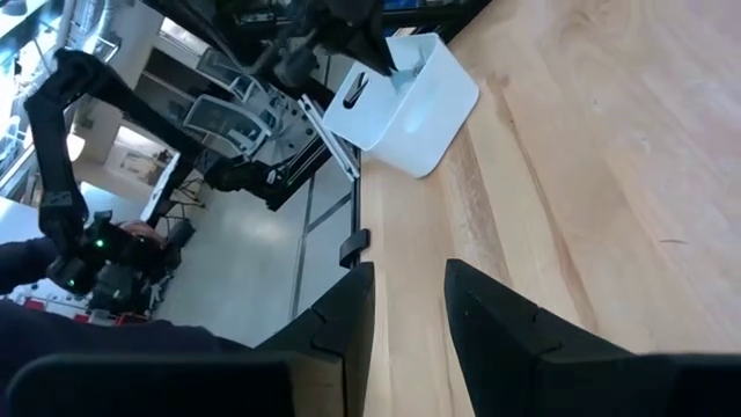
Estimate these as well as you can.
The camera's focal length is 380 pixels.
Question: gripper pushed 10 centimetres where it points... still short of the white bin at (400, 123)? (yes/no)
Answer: Yes

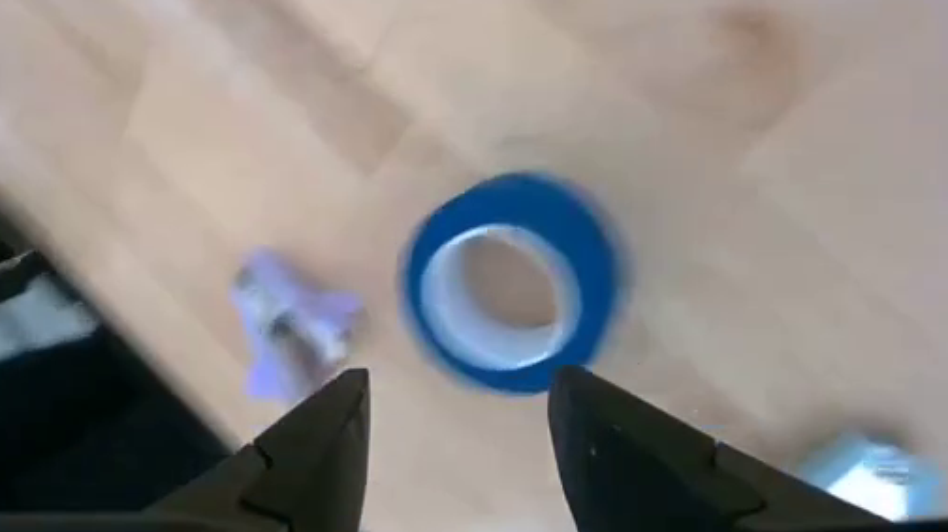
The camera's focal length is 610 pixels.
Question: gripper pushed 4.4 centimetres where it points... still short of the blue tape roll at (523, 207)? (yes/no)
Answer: Yes

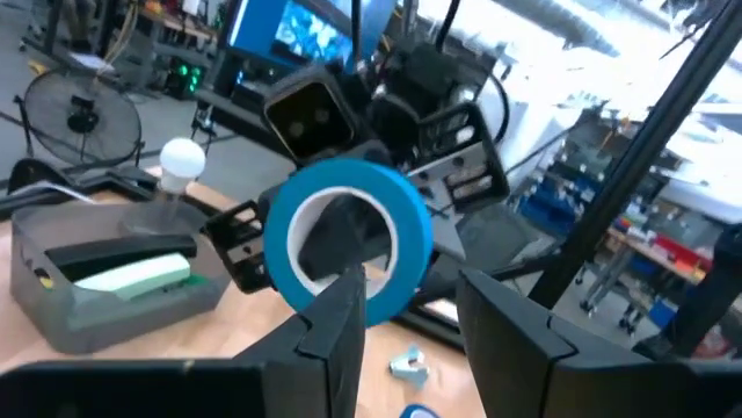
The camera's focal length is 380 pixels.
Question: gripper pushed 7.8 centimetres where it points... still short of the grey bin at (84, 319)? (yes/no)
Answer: Yes

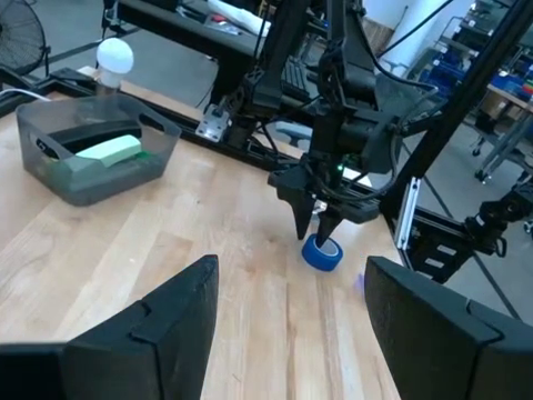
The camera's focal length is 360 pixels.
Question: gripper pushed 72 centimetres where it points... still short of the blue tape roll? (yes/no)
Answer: No

